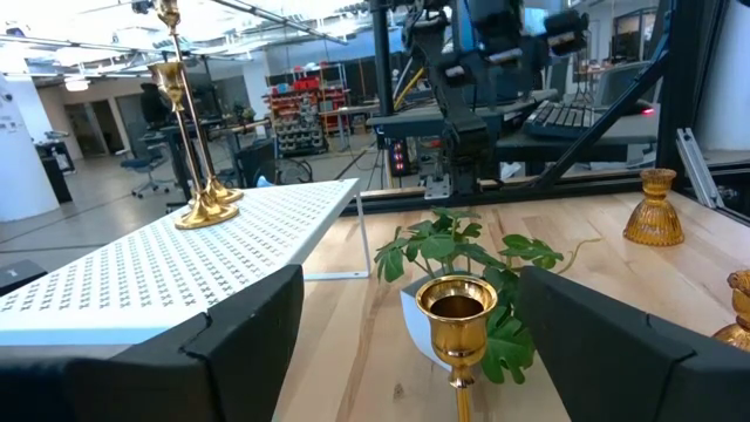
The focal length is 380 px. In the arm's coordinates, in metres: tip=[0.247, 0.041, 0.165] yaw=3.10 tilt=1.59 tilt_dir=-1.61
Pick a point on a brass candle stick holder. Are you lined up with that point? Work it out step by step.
Brass candle stick holder: at (457, 298)
Going straight down, the gripper lands: below the picture
Gap right in the picture ~ 0.019 m
Gap up in the picture ~ 0.046 m
Picture right, in the arm's axes = (cos(yaw), sin(yaw)) = (cos(3.10), sin(3.10)) = (-0.999, 0.042)
Picture up, in the arm's axes = (-sin(yaw), cos(yaw)) = (-0.042, -0.999)
Move = gap right * picture right + gap up * picture up = 0.019 * (-0.999, 0.042) + 0.046 * (-0.042, -0.999) = (-0.021, -0.045) m
Target = tip + move = (0.247, 0.041) + (-0.021, -0.045) = (0.226, -0.004) m
Distance to move = sqrt((-0.021)**2 + (-0.045)**2) = 0.050 m
Lined up (within 0.02 m)? 0.050 >= 0.02, so no
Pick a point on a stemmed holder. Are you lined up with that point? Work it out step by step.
Stemmed holder: at (225, 195)
Going straight down, the gripper lands: below the picture
Gap right in the picture ~ -0.208 m
Gap up in the picture ~ 0.346 m
Picture right, in the arm's axes = (cos(yaw), sin(yaw)) = (cos(3.10), sin(3.10)) = (-0.999, 0.042)
Picture up, in the arm's axes = (-sin(yaw), cos(yaw)) = (-0.042, -0.999)
Move = gap right * picture right + gap up * picture up = -0.208 * (-0.999, 0.042) + 0.346 * (-0.042, -0.999) = (0.193, -0.354) m
Target = tip + move = (0.247, 0.041) + (0.193, -0.354) = (0.440, -0.313) m
Distance to move = sqrt(0.193**2 + (-0.354)**2) = 0.403 m
Lined up (within 0.02 m)? 0.403 >= 0.02, so no
